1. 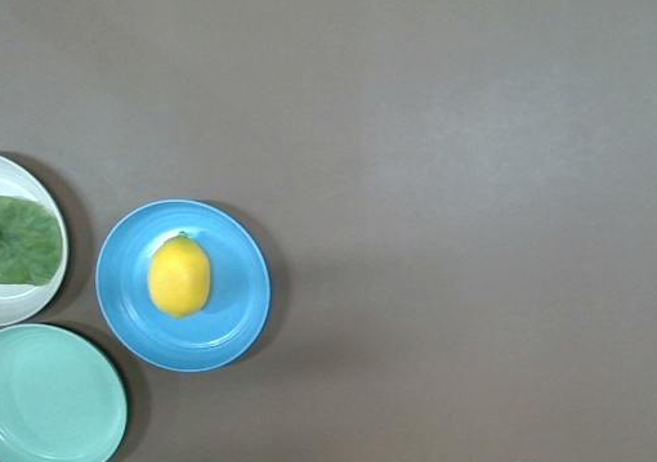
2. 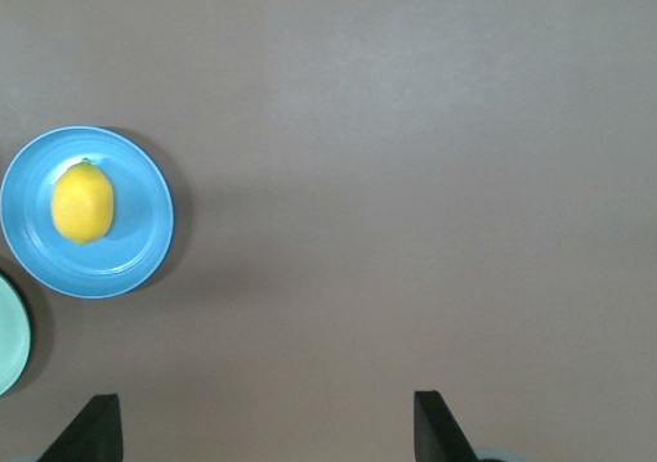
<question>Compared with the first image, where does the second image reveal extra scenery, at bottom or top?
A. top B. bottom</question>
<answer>B</answer>
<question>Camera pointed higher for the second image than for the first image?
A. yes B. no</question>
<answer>B</answer>
